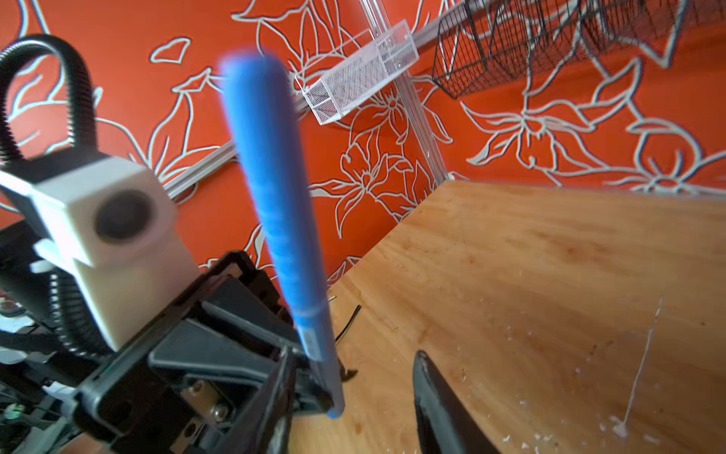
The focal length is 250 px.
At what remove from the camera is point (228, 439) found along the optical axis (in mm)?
59

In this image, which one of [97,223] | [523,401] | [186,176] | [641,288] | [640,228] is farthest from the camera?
[186,176]

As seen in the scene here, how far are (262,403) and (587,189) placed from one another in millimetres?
696

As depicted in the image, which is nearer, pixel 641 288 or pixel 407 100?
pixel 641 288

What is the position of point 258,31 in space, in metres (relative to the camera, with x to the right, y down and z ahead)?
(-0.224, -0.411, 0.593)

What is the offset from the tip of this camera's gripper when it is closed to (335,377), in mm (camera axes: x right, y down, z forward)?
(-6, 6, 3)

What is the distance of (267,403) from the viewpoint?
6.9cm

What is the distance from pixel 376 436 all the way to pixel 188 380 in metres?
0.360

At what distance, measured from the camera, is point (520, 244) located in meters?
0.494

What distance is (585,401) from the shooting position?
0.286m

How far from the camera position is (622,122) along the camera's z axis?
435 millimetres

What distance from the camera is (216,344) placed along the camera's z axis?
4.54 inches

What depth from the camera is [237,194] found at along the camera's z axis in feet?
2.051

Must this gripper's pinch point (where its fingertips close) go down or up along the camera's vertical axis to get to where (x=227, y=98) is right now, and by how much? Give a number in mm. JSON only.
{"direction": "up", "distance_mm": 69}

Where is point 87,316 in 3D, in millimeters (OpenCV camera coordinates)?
(-125, 43, 119)

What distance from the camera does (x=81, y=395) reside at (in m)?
0.109

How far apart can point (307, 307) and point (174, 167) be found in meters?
0.640

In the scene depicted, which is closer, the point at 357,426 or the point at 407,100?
the point at 357,426

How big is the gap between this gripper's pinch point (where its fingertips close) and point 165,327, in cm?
9.7

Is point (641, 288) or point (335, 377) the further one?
point (641, 288)

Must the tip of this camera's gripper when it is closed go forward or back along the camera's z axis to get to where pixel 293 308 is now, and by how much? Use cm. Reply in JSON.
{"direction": "back", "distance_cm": 2.2}

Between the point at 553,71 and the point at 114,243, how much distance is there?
2.139ft

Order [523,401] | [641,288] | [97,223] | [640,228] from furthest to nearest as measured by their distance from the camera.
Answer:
[640,228] → [641,288] → [523,401] → [97,223]

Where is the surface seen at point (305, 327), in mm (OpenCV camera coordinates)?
(-15, 31, 77)

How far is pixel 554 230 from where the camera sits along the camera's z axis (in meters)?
0.477

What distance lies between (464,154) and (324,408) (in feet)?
2.567

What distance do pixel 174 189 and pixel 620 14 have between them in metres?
0.823
